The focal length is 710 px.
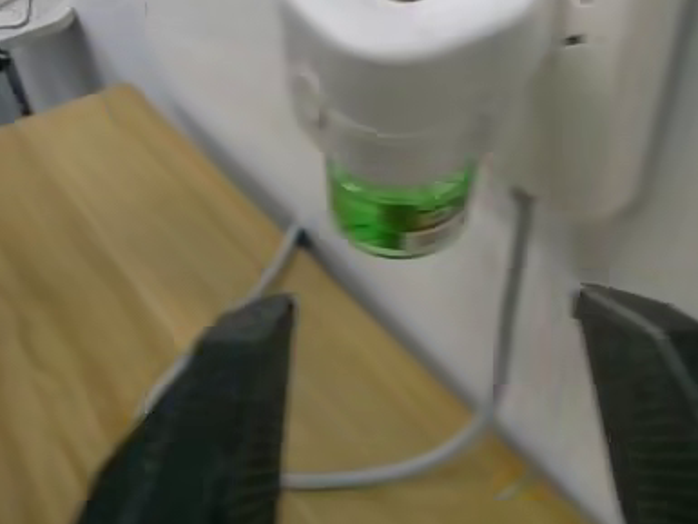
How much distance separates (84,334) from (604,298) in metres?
0.462

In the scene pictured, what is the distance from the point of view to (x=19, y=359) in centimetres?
48.7

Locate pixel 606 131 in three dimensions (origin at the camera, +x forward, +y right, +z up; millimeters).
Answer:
(193, 72, 36)

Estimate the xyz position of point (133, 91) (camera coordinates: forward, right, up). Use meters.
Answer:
(0.733, -0.222, 0.176)

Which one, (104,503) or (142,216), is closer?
(104,503)

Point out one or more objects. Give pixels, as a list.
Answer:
- green liquid bottle (401, 207)

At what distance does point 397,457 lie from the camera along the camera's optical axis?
41.3 cm

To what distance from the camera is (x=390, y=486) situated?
1.315 feet

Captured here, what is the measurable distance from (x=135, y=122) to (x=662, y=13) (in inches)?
23.75

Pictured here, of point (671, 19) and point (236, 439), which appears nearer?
point (236, 439)

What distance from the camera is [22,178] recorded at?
635 millimetres

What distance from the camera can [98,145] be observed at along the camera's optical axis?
66.5 cm

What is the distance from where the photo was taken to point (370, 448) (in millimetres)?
417

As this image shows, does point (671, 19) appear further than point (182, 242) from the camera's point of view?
No

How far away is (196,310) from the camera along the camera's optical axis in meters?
0.508

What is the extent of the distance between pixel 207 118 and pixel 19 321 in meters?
0.224

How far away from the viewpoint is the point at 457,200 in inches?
7.59

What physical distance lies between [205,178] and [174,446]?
57.1 cm
